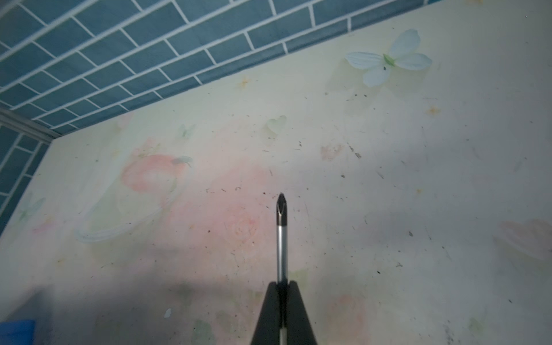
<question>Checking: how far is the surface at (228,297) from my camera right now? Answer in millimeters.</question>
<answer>237 millimeters.</answer>
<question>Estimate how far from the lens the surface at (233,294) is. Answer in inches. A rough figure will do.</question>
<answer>9 inches.</answer>
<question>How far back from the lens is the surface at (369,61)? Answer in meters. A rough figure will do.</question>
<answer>0.31 meters.</answer>
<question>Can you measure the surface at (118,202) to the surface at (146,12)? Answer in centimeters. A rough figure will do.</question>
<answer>33 centimeters.</answer>
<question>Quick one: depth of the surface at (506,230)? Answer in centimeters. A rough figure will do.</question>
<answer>18 centimeters.</answer>
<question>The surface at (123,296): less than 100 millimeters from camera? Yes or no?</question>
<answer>No.</answer>
